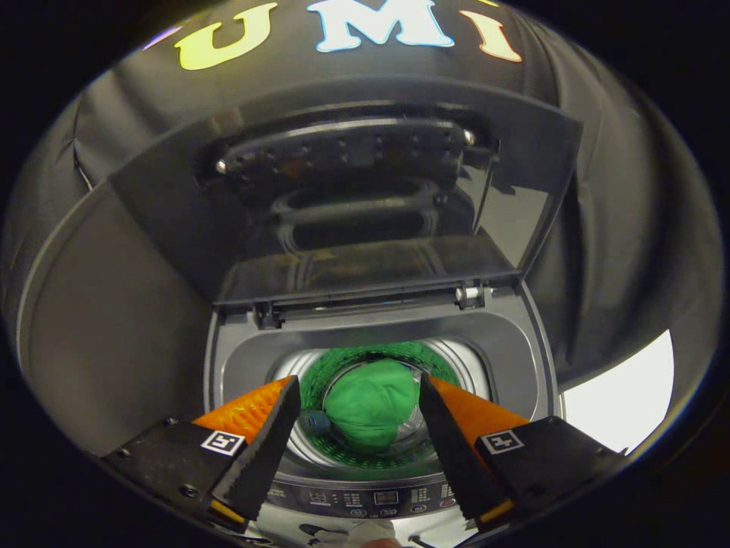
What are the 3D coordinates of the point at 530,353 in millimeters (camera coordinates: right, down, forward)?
(169, 92, 195)

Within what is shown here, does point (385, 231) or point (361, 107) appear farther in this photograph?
point (385, 231)

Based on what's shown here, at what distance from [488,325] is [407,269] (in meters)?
0.12

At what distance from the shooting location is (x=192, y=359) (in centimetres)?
21.7

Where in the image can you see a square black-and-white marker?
(222, 443)

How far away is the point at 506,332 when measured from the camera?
233 mm

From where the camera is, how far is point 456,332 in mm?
269

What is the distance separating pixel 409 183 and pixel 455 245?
8.3 cm

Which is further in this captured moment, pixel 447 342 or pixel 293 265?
pixel 447 342

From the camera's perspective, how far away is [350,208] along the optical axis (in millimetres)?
173

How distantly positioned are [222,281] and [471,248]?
25.4cm

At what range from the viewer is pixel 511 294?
0.24m

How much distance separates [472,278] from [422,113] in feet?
0.63

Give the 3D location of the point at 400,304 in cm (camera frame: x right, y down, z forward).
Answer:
(3.6, 3.5, 25.0)

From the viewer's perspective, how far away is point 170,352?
0.606ft

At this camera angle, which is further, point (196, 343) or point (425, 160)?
point (196, 343)

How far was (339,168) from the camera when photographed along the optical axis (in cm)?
14.4

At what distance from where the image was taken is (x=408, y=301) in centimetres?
25.1
